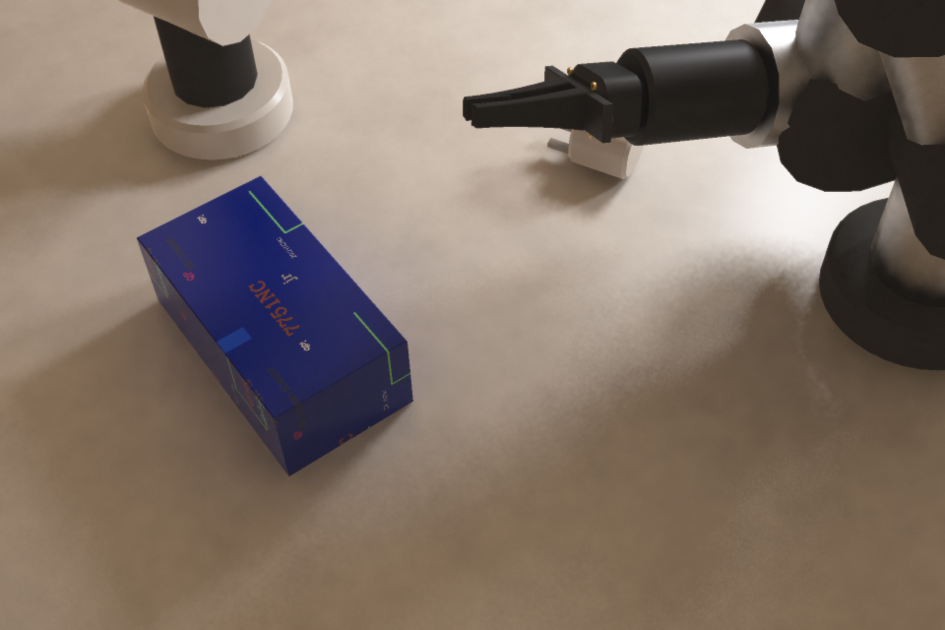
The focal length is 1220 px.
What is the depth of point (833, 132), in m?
0.728
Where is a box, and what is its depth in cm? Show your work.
Pixel: (279, 323)
Edges: (198, 207), (364, 430)
Apparent span = √((364 − 198)² + (430 − 207)²) = 278 px
True span ≈ 18.4 cm
Distance = focal length × true span ÷ apparent span = 1220 × 18.4 ÷ 278 = 80.7 cm
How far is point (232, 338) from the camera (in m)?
0.728
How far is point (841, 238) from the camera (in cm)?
80.9
